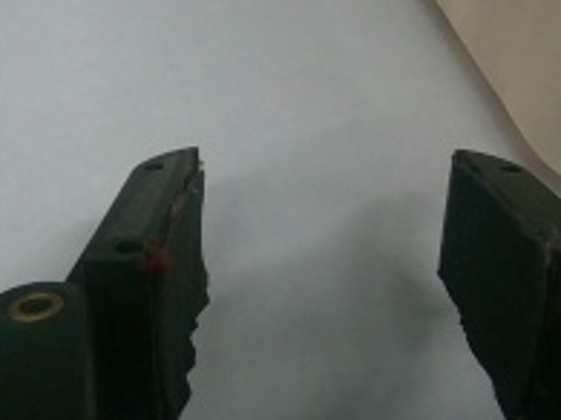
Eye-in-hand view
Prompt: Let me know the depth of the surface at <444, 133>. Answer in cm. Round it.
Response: Its depth is about 13 cm.

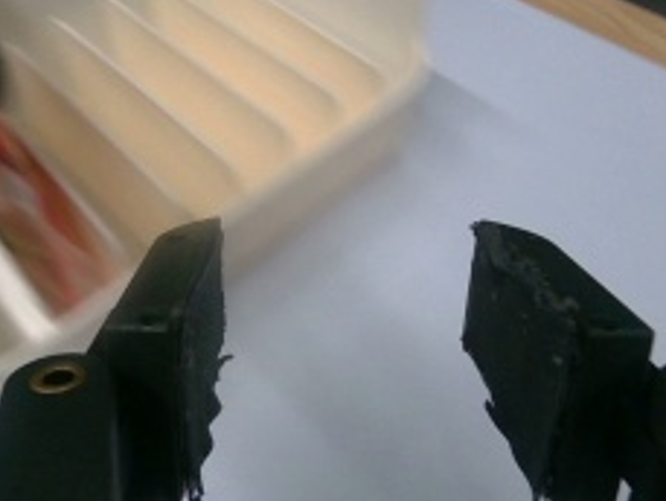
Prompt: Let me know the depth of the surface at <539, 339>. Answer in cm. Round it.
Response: Its depth is about 8 cm.

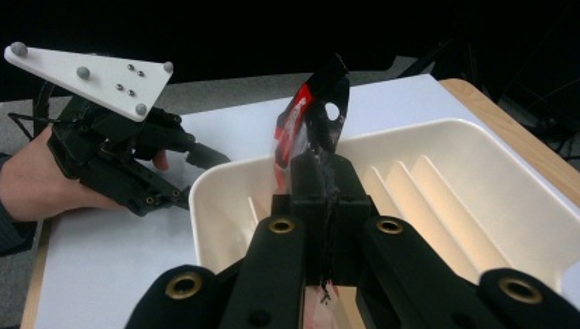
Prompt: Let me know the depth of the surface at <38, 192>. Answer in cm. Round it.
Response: Its depth is about 23 cm.

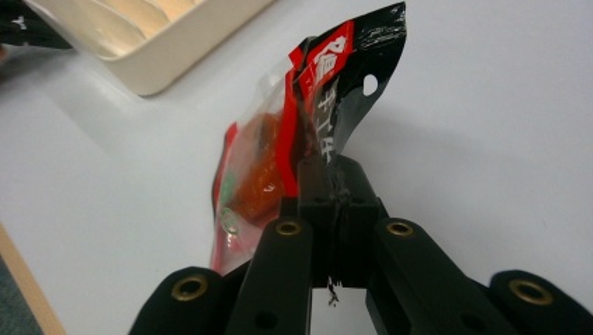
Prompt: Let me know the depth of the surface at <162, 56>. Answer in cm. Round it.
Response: Its depth is about 25 cm.

